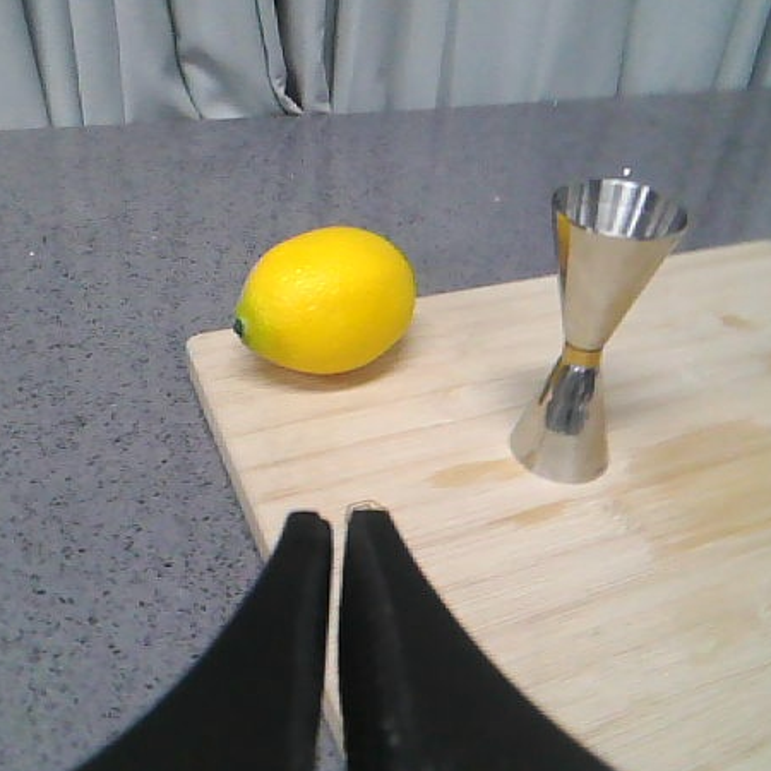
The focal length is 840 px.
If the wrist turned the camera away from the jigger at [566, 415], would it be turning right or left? left
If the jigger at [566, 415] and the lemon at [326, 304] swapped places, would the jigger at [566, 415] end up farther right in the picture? no
